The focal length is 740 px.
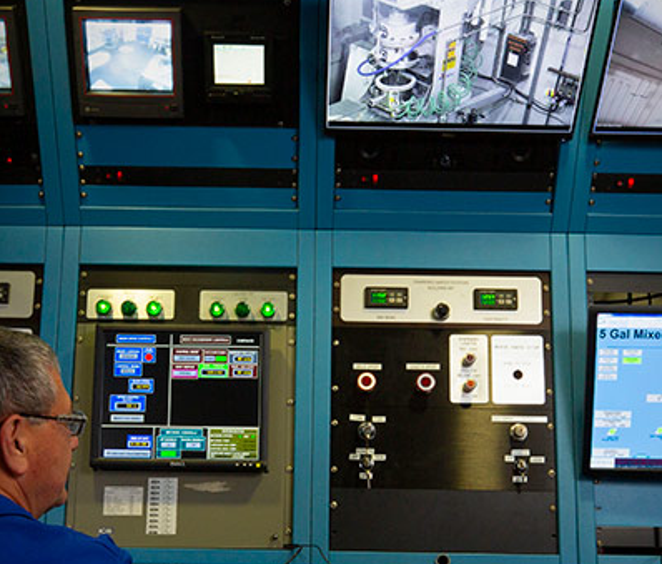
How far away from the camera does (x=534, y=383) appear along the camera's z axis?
196 centimetres

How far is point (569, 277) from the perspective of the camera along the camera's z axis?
2069mm

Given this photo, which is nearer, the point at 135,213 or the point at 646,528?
the point at 646,528

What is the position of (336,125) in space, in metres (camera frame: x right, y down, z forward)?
(0.02, -0.41, 2.07)

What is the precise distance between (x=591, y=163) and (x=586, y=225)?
0.55 feet

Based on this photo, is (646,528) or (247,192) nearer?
(646,528)

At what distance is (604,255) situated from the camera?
6.85 feet

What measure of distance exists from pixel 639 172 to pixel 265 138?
1049mm

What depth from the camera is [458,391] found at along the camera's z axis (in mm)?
1964

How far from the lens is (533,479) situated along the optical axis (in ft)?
6.15

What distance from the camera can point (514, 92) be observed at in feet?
6.60

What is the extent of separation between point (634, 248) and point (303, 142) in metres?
0.98

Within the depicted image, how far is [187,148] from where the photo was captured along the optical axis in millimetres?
2180

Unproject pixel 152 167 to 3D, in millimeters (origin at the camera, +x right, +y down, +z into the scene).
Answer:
(-488, -307, 2198)

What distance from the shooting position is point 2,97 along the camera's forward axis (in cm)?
220

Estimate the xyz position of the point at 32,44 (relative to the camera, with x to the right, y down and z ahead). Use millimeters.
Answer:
(-779, -613, 2181)

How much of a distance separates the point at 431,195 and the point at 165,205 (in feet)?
2.46

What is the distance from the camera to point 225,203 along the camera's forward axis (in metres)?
2.19

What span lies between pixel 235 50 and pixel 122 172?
458mm

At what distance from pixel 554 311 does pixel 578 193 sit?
34cm

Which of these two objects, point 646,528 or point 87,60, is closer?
point 646,528
